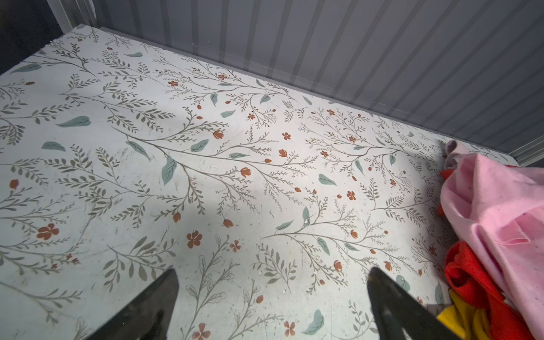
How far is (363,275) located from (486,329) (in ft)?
0.51

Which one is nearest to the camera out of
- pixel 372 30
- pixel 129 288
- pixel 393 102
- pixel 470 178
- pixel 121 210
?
pixel 129 288

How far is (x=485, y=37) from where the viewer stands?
377 millimetres

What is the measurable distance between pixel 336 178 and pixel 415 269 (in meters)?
0.16

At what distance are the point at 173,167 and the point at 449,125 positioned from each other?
0.71 metres

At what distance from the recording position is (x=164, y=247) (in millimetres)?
196

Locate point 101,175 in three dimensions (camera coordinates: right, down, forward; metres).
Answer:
(-0.193, 0.006, 0.216)

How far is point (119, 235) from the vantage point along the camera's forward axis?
190 millimetres

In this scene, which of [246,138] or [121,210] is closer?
[121,210]

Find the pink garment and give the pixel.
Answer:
(500,212)

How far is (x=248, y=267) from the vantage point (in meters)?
0.21

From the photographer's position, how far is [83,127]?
0.789 feet

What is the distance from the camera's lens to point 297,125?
0.36m

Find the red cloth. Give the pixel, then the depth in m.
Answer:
[471,274], 0.234 m

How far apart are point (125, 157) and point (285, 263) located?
0.745 ft

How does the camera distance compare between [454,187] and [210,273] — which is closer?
[210,273]

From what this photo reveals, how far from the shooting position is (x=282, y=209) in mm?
258

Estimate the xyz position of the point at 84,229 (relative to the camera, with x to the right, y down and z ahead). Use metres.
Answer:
(-0.183, 0.054, 0.185)

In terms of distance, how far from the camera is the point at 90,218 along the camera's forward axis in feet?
0.63
